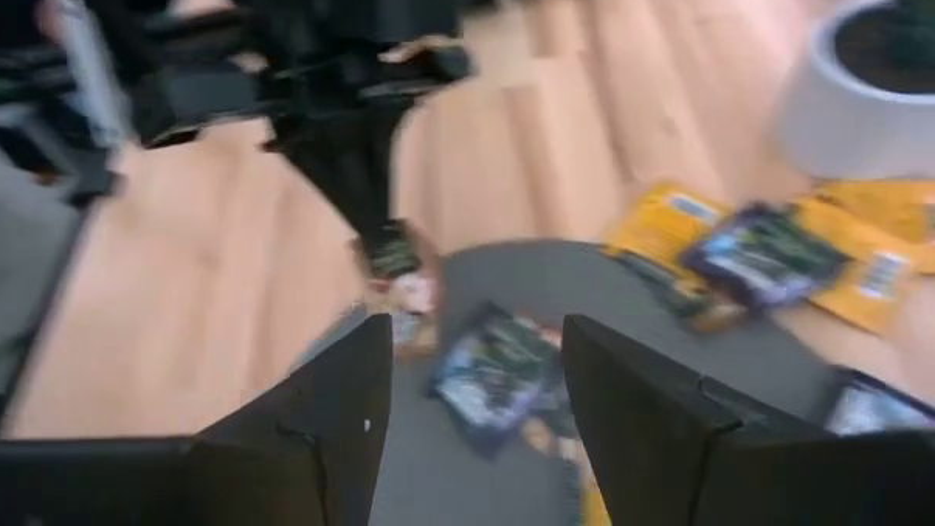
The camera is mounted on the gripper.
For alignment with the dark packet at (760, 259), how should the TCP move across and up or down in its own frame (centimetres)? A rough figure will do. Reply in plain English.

To line the gripper up with the dark packet at (760, 259) in its own frame, it should move 18 cm to the right and 5 cm down.

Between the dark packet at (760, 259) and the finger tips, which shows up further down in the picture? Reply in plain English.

In the picture, the finger tips appear further down.

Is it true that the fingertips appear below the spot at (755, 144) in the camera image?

Yes.

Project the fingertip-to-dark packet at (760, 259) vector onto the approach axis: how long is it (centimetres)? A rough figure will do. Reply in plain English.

Still 18 cm.

